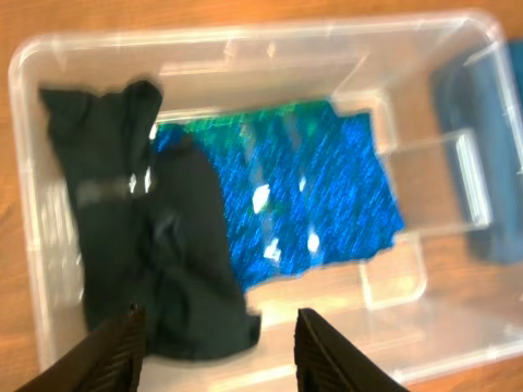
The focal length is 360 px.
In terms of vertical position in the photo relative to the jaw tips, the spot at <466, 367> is further down.
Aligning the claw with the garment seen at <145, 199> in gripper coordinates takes 0.06 m to the left and 0.05 m down.
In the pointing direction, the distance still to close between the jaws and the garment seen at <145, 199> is 0.17 m.
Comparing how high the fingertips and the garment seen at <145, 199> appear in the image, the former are lower.
